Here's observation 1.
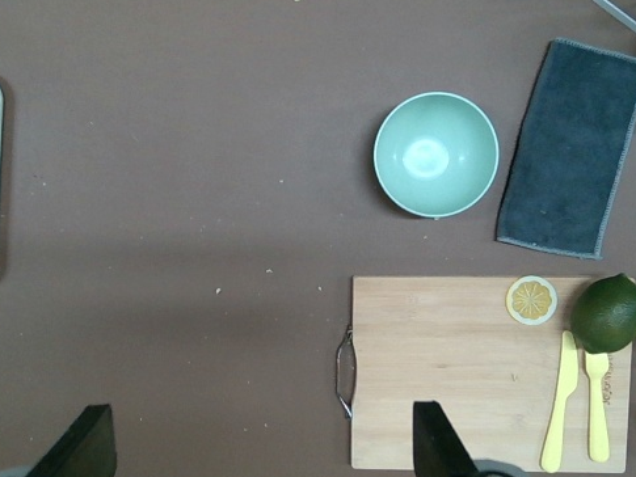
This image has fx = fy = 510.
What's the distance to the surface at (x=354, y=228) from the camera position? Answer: approximately 0.60 m
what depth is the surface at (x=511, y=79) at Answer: approximately 0.58 m
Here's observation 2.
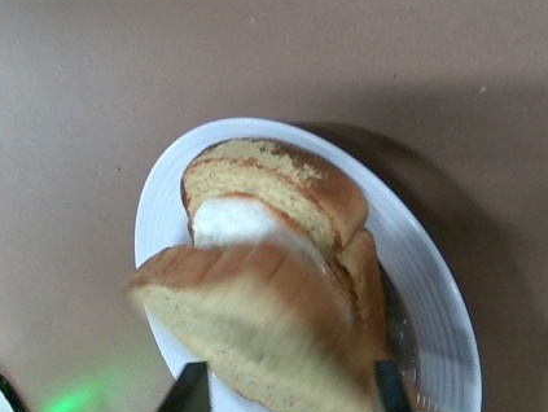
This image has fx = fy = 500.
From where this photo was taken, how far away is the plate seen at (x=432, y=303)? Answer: approximately 0.20 m
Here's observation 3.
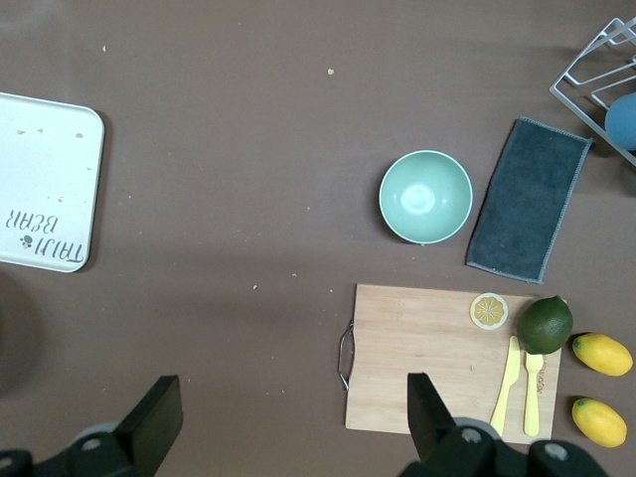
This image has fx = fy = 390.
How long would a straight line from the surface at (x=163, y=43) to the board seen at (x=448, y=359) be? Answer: approximately 0.67 m
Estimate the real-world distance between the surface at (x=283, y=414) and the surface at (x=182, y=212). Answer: approximately 0.37 m
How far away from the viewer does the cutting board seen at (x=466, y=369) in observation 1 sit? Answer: approximately 0.61 m
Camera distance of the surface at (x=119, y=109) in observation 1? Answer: approximately 0.59 m
